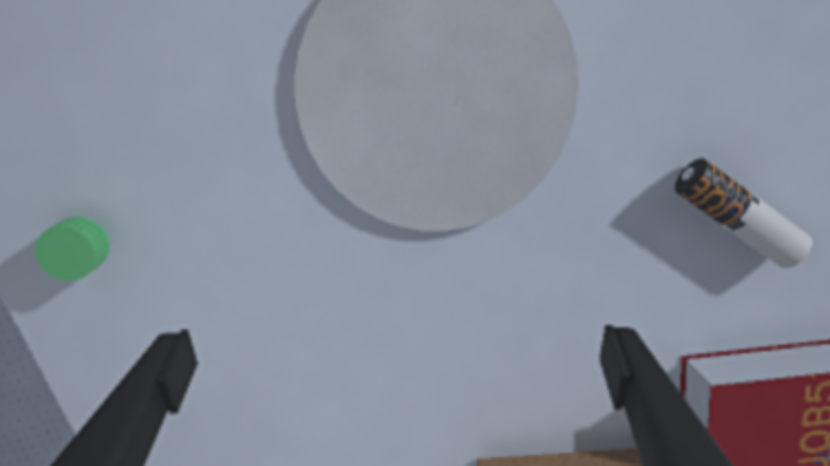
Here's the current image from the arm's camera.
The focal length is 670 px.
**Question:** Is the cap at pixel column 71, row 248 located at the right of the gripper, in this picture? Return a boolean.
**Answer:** false

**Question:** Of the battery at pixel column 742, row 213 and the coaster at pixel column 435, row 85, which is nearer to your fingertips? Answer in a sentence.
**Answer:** Of the battery at pixel column 742, row 213 and the coaster at pixel column 435, row 85, the one the claw is nearest to is the coaster.

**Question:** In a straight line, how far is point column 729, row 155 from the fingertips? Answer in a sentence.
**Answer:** Distance from the claw tips to point column 729, row 155 is estimated at 0.141 meters.

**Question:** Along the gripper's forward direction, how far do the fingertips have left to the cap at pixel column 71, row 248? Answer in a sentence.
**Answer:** The approach-axis offset between the TCP and the cap at pixel column 71, row 248 is 0.051 meters.

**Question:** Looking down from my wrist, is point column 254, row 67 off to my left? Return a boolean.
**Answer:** true

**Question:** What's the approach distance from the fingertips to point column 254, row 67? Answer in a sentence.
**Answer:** The approach-axis offset between the TCP and point column 254, row 67 is 0.083 meters.

